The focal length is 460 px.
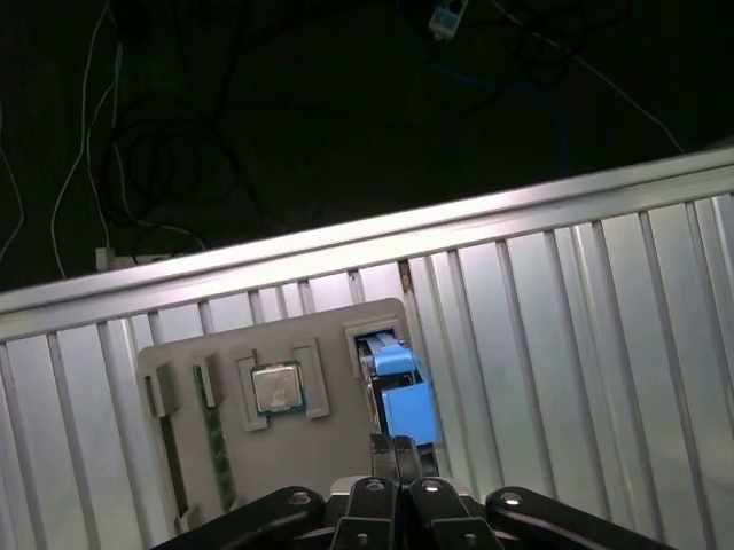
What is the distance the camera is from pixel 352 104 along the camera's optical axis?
1.173 m

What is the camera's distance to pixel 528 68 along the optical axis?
1.187 meters

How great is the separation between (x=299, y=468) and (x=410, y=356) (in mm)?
197

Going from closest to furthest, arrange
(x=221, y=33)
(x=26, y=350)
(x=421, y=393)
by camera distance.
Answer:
(x=421, y=393) → (x=26, y=350) → (x=221, y=33)

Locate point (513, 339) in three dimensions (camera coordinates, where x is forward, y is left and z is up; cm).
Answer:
(35.8, -11.6, -4.7)

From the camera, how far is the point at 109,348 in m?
0.349

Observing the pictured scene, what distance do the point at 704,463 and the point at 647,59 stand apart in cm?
121.4

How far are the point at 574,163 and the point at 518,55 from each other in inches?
12.56

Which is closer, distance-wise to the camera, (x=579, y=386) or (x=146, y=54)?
(x=579, y=386)

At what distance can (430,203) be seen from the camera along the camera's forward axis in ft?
3.883

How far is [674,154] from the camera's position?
47.31 inches

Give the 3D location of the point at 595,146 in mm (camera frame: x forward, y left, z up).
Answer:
(1193, -607, 358)

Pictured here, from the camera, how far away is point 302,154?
117.2 cm

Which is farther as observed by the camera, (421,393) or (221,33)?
(221,33)

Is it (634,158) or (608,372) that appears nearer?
(608,372)

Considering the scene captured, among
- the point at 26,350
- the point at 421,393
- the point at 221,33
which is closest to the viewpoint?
the point at 421,393

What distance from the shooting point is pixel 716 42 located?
120.2 cm

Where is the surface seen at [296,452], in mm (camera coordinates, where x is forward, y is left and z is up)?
(343, 53, -130)

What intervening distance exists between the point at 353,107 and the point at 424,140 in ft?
0.668

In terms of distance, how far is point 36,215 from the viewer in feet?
3.855

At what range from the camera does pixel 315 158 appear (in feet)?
3.846

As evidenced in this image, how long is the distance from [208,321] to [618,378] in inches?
12.94

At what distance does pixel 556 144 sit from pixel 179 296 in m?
1.123
